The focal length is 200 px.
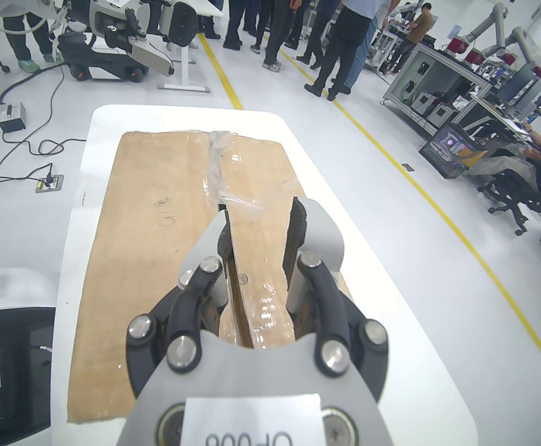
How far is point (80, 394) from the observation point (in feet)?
0.405

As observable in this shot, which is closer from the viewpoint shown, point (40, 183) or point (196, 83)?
point (40, 183)

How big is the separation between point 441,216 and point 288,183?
7.599ft

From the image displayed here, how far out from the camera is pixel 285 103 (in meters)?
2.269

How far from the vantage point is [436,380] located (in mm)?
319

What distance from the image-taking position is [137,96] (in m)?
1.651

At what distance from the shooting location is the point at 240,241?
0.705 ft

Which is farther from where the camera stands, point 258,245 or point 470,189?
point 470,189

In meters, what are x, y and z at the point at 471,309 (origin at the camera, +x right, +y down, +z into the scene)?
(1.513, 0.671, 1.288)

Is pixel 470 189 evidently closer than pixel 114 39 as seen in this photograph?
No

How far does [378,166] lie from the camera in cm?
204.1

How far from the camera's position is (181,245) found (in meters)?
0.200

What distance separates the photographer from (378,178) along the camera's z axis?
1.907 m

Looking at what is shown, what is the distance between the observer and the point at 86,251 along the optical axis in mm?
326

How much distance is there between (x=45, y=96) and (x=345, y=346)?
2258mm

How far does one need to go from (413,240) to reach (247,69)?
2.700 metres

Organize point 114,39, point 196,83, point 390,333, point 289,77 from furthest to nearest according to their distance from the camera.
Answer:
point 289,77 → point 196,83 → point 390,333 → point 114,39

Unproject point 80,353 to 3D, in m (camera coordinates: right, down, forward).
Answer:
(-0.130, 0.100, 0.138)

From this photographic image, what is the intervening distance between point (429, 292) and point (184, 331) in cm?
175.6

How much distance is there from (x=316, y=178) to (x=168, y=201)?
1.486ft

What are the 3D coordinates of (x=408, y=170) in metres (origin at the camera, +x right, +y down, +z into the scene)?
(1.652, -0.501, 2.168)

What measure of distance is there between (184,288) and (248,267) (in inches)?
5.02

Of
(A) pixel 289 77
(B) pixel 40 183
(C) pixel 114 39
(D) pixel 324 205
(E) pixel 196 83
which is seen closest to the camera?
(C) pixel 114 39
